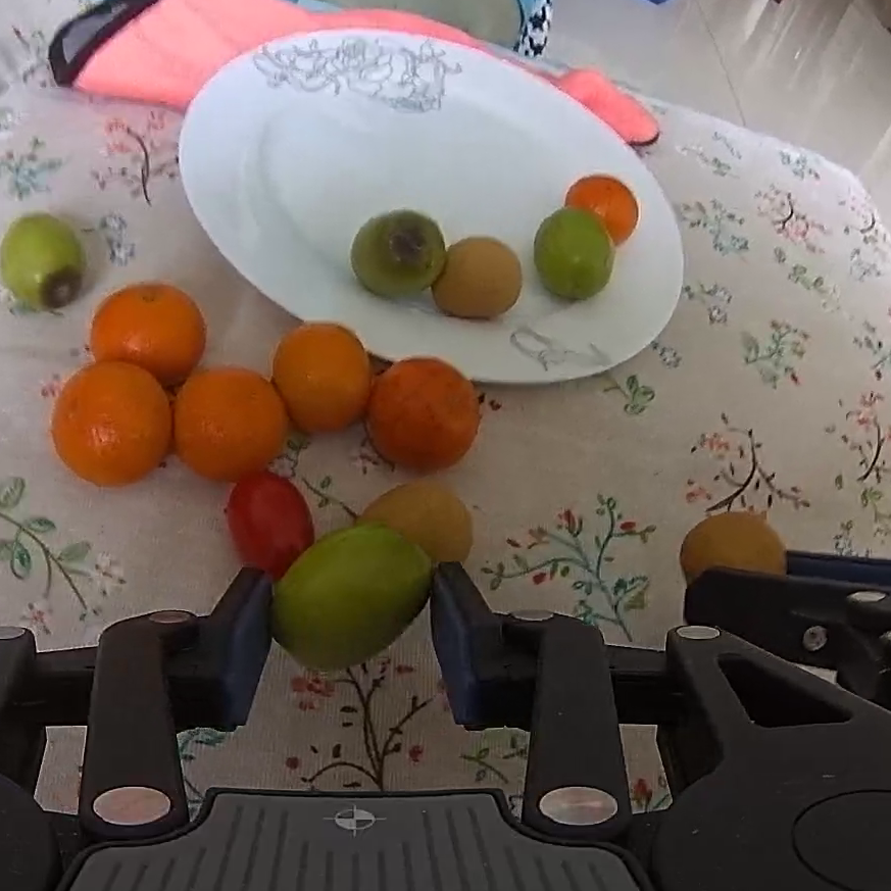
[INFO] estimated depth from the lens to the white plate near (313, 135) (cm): 30
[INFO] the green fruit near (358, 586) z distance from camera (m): 0.14
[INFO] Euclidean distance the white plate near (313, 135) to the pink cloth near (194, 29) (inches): 3
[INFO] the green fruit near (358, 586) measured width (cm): 3
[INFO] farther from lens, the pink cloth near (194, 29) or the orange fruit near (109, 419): pink cloth
